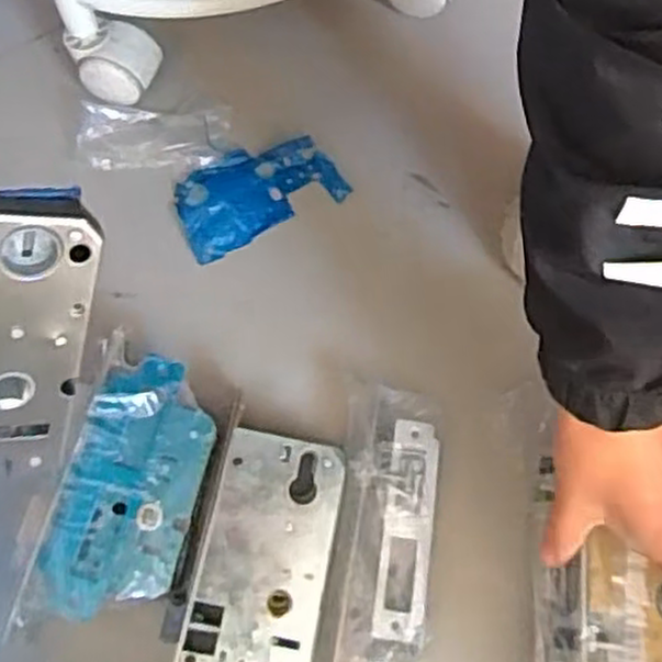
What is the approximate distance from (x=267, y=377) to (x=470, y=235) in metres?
0.163

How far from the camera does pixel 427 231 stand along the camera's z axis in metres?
0.550

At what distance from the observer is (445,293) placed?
53.3 cm

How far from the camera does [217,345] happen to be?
20.72 inches

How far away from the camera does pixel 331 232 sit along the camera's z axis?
551mm

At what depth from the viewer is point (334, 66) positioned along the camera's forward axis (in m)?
0.589

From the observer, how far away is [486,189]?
554 millimetres

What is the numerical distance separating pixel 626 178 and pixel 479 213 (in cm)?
29.2

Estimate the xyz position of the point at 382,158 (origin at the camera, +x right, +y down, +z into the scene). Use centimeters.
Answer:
(3.7, -12.2, 56.8)

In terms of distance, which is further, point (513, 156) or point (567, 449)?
point (513, 156)

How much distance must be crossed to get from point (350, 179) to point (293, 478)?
20.9cm

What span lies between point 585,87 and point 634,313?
0.297 ft

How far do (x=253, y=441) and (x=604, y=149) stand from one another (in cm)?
27.5

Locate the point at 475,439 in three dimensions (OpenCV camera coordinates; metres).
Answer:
(0.087, 0.062, 0.501)

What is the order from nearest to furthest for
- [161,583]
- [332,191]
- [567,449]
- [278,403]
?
[567,449]
[161,583]
[278,403]
[332,191]

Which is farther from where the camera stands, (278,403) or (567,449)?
(278,403)

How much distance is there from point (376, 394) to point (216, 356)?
0.104 meters

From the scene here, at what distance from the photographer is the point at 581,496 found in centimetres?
38.3

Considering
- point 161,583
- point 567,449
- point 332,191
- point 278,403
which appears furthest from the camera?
point 332,191

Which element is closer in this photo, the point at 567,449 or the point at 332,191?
the point at 567,449

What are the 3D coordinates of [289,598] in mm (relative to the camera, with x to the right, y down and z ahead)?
(-21, 136, 448)

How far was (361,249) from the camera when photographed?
54.7 centimetres

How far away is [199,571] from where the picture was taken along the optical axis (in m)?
0.451
